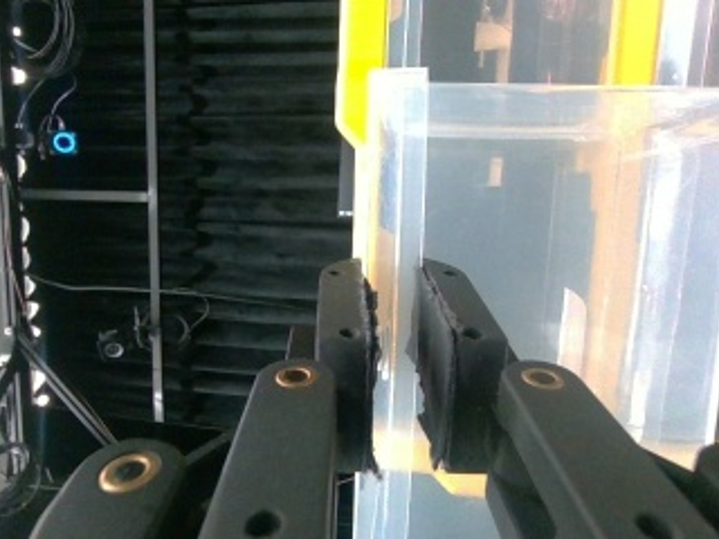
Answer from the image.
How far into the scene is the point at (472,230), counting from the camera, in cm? 18.5 cm
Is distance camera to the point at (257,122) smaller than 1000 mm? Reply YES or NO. NO
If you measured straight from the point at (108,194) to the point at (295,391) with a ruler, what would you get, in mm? 2312 mm
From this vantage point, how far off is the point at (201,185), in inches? 82.1 in
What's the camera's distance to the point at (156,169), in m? 2.081 m
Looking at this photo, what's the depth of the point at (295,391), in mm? 75 mm
